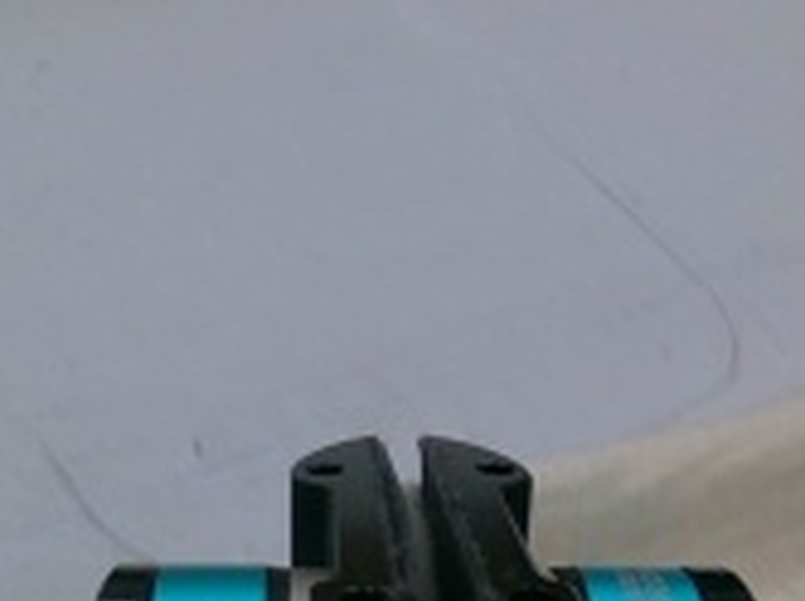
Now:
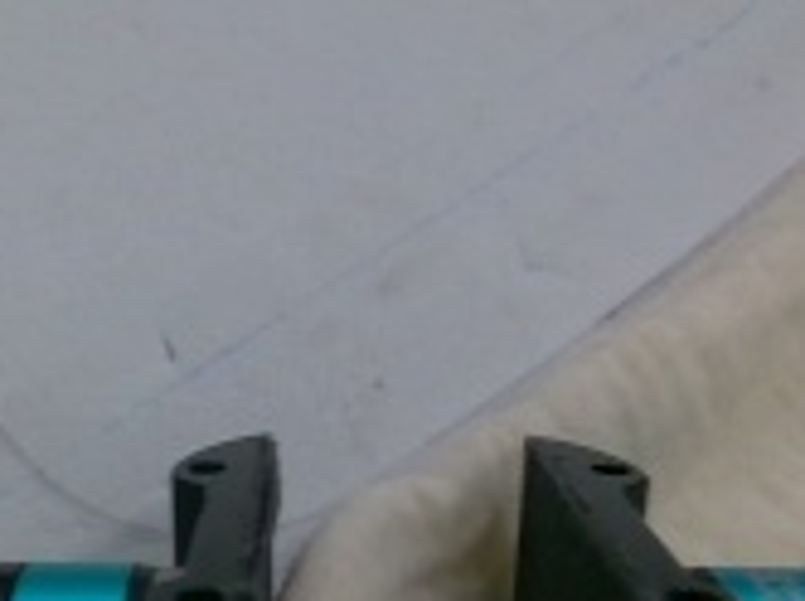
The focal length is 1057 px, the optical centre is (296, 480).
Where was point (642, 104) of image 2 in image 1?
[574, 348]
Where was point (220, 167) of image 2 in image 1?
[258, 332]
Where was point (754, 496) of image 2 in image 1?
out of view
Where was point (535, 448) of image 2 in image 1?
on the gripper
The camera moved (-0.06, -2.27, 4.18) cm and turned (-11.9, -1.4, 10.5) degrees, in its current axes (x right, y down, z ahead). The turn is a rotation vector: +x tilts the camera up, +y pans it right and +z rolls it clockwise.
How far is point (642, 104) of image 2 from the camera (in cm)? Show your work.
Match in image 1: (574, 348)
Lens distortion: small
Without the rotation = (574, 348) rotated by (11.9, 1.4, -10.5) degrees = (566, 60)
Parallax in x = 566 - 642 = -76 px
Pixels from centre = 566 - 296 = 270 px
Depth = (focal length · move right - pixels from centre · move ahead) / parallax = (1057 · (-0.06) - 270 · 4.18) / (-76) = (-63.42 - 1128.6) / (-76) = -1192.02 / (-76) = 15.7 cm
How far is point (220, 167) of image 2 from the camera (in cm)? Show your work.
Match in image 1: (258, 332)
Lens distortion: small
Without the rotation = (258, 332) rotated by (11.9, 1.4, -10.5) degrees = (234, 107)
Parallax in y = 107 - 167 = -60 px
Pixels from centre = 107 - 480 = -373 px
Depth = (focal length · move down - pixels from centre · move ahead) / parallax = (1057 · (-2.27) - (-373) · 4.18) / (-60) = (-2399.39 - (-1559.14)) / (-60) = -840.25 / (-60) = 14.0 cm
